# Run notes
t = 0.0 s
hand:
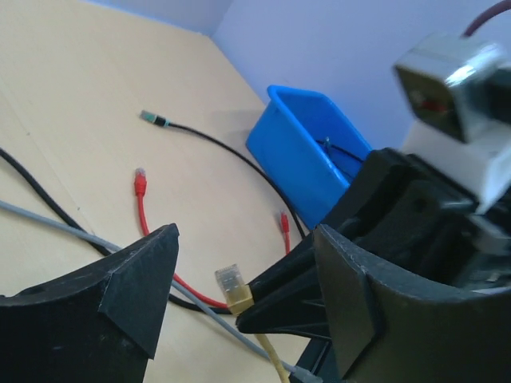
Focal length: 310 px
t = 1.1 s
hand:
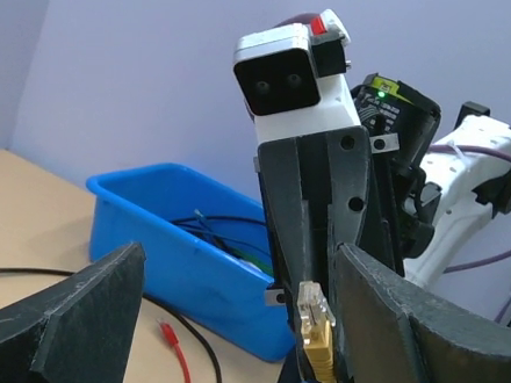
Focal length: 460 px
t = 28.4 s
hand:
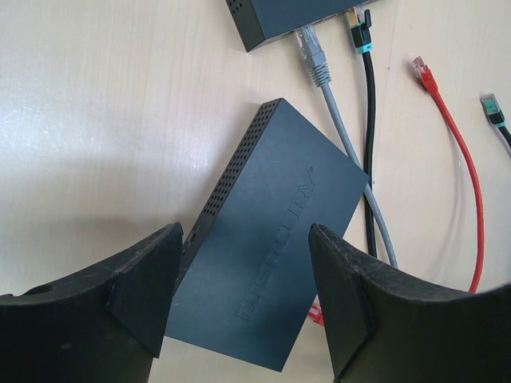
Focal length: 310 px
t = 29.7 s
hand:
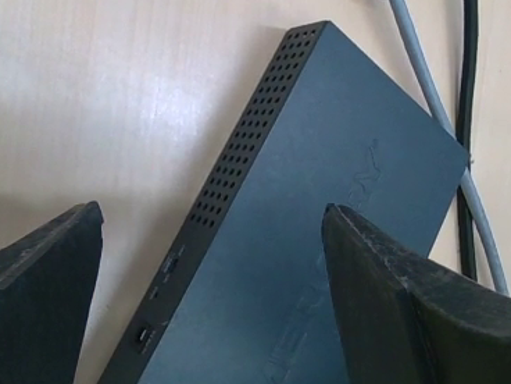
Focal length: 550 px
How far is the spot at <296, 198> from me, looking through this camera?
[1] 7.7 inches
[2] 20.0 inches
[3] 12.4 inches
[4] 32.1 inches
[1]
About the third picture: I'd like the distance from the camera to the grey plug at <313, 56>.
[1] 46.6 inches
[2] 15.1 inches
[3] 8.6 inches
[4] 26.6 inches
[3]
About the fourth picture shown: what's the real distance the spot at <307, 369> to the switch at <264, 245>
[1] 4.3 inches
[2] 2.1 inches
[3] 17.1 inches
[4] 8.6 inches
[2]
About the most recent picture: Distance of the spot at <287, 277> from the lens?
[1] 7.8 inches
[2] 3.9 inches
[1]
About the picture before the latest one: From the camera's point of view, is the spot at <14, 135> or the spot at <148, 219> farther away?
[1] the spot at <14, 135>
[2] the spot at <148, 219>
[2]
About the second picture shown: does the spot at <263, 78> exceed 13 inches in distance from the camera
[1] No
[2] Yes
[1]
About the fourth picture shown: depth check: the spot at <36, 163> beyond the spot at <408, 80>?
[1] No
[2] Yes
[1]
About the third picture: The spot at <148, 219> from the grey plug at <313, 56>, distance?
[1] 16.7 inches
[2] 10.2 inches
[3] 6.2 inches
[3]
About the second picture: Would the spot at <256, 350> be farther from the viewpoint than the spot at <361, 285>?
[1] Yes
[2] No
[1]
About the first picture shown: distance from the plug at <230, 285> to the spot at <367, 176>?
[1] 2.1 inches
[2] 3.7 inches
[2]
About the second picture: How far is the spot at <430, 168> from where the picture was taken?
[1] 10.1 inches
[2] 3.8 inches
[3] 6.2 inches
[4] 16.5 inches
[4]
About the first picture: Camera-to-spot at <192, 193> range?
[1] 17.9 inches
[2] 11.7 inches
[1]
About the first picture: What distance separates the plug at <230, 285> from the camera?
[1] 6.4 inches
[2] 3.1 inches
[1]
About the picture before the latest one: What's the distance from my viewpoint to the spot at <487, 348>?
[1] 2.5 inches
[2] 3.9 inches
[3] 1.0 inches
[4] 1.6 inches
[4]
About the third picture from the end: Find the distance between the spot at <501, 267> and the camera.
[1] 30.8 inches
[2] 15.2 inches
[1]
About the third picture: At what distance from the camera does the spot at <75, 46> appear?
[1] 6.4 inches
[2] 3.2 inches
[1]
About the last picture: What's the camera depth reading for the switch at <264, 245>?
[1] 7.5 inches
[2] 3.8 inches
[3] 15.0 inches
[1]
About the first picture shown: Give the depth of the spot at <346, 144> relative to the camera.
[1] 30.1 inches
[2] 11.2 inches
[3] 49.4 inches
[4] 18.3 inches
[1]
